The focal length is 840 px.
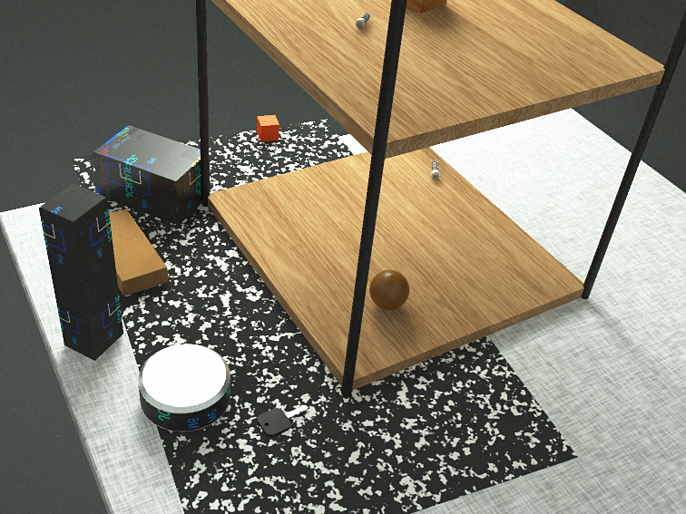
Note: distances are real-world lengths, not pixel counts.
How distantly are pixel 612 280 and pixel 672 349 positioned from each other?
0.376 feet

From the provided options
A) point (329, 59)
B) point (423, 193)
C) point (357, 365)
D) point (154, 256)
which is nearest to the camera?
point (329, 59)

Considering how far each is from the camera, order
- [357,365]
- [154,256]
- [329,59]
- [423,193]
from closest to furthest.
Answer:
[329,59]
[357,365]
[154,256]
[423,193]

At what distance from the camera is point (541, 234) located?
105.1 cm

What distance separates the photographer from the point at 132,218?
0.970 metres

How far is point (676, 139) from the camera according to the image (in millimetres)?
1138

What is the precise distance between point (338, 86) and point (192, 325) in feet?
1.041

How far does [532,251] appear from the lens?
99.8 centimetres

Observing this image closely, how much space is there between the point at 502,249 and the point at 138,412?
1.510 feet

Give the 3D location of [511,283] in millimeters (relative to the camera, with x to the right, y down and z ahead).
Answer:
(190, 30, 952)

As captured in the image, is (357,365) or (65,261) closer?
(65,261)

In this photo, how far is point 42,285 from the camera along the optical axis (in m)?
0.906

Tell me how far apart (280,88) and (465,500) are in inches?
78.91

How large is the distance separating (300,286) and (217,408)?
192 millimetres

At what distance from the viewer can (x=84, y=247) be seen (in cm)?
74.6

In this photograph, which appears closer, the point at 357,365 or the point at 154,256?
the point at 357,365

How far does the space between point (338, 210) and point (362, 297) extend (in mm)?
304

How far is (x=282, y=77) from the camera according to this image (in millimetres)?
2639

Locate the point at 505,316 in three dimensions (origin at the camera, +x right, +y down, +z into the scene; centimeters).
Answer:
(17.6, 6.5, 90.9)

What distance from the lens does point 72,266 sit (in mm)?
757

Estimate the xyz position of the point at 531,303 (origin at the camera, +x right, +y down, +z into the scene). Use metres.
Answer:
(0.207, 0.051, 0.929)

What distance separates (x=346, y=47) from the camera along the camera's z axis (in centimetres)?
75.8
